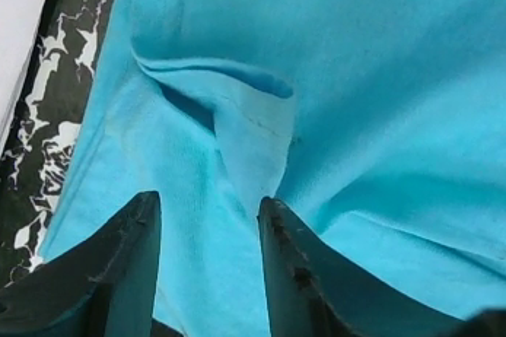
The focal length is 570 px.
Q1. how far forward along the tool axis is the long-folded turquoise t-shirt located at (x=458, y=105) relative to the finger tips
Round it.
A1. 2 in

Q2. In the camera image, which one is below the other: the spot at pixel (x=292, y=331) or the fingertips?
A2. the spot at pixel (x=292, y=331)

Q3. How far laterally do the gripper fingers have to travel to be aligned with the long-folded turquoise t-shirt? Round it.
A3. 3 in to the right

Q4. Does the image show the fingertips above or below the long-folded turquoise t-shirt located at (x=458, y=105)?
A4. below

